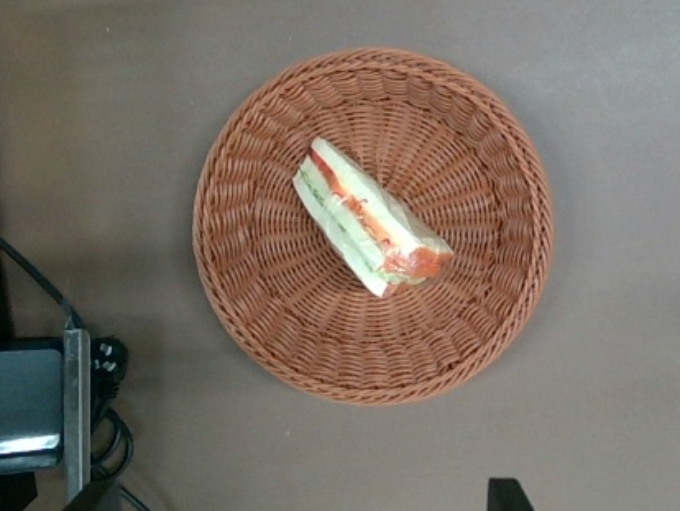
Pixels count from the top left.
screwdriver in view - no
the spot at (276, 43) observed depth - 550 mm
